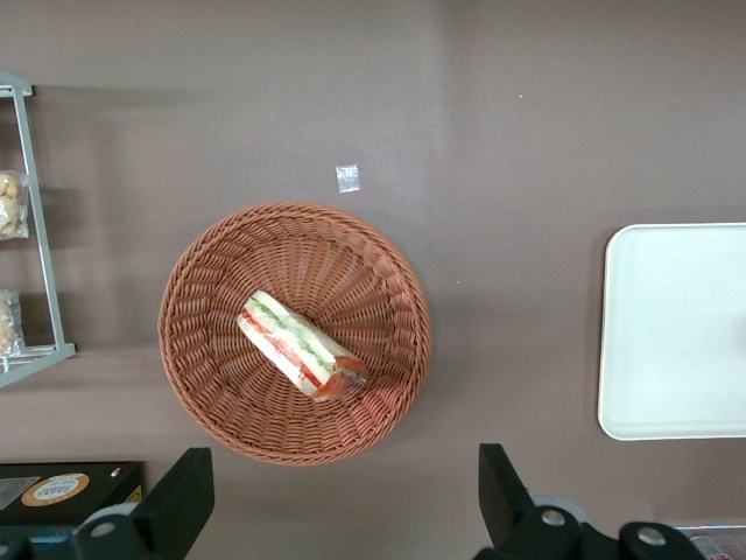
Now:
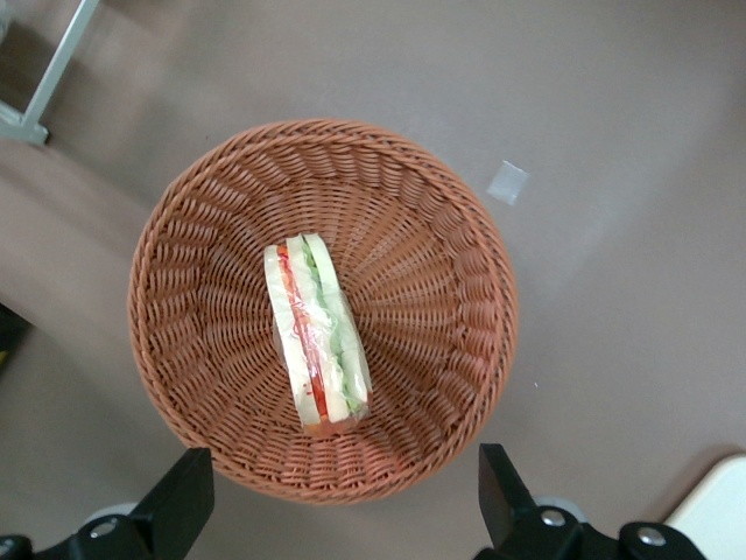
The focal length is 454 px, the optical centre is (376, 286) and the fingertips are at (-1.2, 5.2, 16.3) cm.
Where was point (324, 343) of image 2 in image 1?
[296, 347]
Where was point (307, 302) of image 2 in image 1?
[274, 332]
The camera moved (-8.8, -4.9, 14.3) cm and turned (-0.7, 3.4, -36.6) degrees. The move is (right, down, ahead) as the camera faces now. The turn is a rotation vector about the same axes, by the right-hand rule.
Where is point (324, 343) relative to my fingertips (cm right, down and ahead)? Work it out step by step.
Match in image 1: (296, 347)
Lens distortion: small
With the camera's turn undone = (296, 347) rotated by (0.7, -3.4, 36.6) degrees = (250, 274)
Shift in x = 250 − 324 = -74 px
Pixels from centre = 250 − 376 = -126 px
Depth = (focal length × move right − pixels from centre × move ahead) ÷ shift = (454 × (-8.8) − (-126) × 14.3) ÷ (-74) = (-3995.2 − (-1801.8)) ÷ (-74) = -2193.4 ÷ (-74) = 29.6 cm
Right of the camera = (x − centre x) × depth ÷ focal length = (324 − 376) × 29.6 ÷ 454 = -3.4 cm
Down from the camera = (y − centre y) × depth ÷ focal length = (343 − 286) × 29.6 ÷ 454 = 3.7 cm
Offset = (right, down, depth) − fingertips = (-3.4, 3.7, 29.6) − (-1.2, 5.2, 16.3) = (-2.2, -1.5, 13.3) cm
Between the fingers? no
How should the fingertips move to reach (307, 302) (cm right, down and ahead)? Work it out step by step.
Match in image 1: (274, 332)
Lens distortion: small
With the camera's turn undone = (274, 332) rotated by (0.7, -3.4, 36.6) degrees = (241, 248)
Shift in x = 241 − 307 = -66 px
Pixels from centre = 241 − 376 = -135 px
Depth = (focal length × move right − pixels from centre × move ahead) ÷ shift = (454 × (-8.8) − (-135) × 14.3) ÷ (-66) = (-3995.2 − (-1930.5)) ÷ (-66) = -2064.7 ÷ (-66) = 31.3 cm
Right of the camera = (x − centre x) × depth ÷ focal length = (307 − 376) × 31.3 ÷ 454 = -4.8 cm
Down from the camera = (y − centre y) × depth ÷ focal length = (302 − 286) × 31.3 ÷ 454 = 1.1 cm
Offset = (right, down, depth) − fingertips = (-4.8, 1.1, 31.3) − (-1.2, 5.2, 16.3) = (-3.6, -4.1, 15.0) cm
Between the fingers? no
